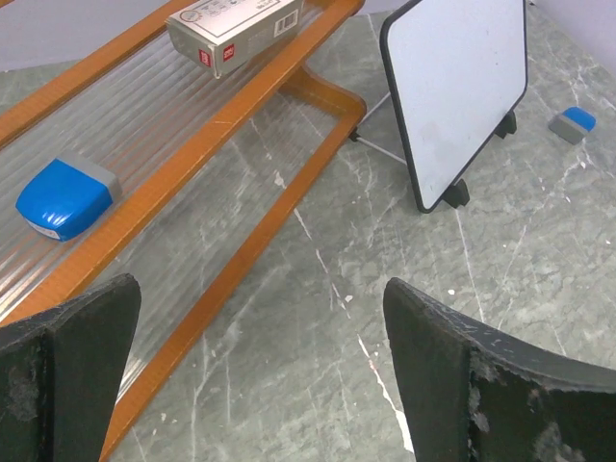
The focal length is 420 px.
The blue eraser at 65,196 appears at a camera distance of 24.2cm.
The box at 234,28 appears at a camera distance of 33.0cm.
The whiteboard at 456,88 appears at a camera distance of 45.8cm.
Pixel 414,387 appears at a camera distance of 11.7cm.
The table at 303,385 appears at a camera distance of 37.6cm.
